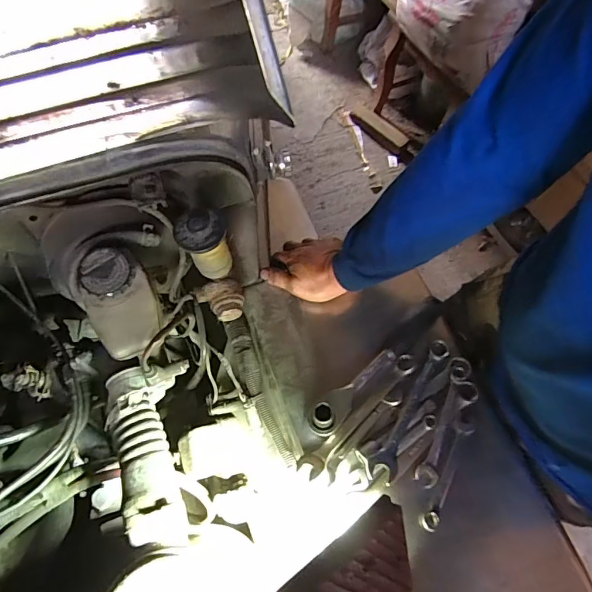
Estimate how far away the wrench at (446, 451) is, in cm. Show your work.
Edges: (473, 382), (419, 524)
Actual size across the line of sight ≈ 18.3 cm
Size in pixels = sqrt((473 - 419)^2 + (524 - 382)^2) = 152 px
Focal length ≈ 430 px
Distance from the camera = focal length * actual size / size in pixels = 430 * 18.3 / 152 = 51.8 cm
